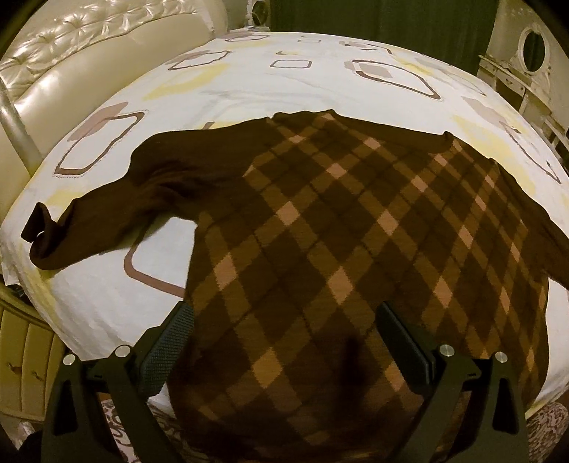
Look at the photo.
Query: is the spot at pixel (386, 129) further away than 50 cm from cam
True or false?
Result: false
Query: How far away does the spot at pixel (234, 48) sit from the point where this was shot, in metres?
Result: ~0.721 m
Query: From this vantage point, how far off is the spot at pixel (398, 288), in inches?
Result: ~5.7 in
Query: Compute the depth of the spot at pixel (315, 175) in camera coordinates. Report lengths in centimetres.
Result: ~21.3 cm
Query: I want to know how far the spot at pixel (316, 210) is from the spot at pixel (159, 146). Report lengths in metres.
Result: ~0.181 m
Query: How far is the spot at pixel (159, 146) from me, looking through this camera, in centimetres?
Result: ~20.7 cm
